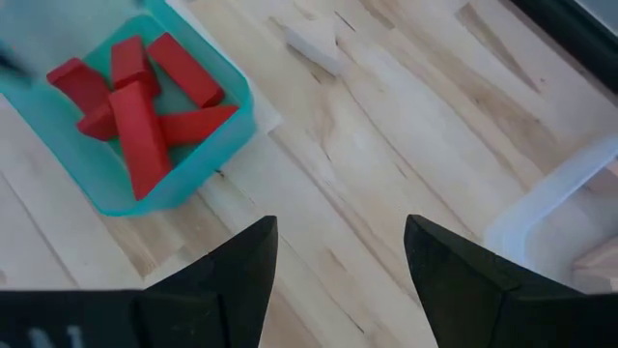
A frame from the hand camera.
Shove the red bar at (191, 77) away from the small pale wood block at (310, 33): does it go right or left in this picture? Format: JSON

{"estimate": "left"}

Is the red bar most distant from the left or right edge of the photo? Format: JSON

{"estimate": "right"}

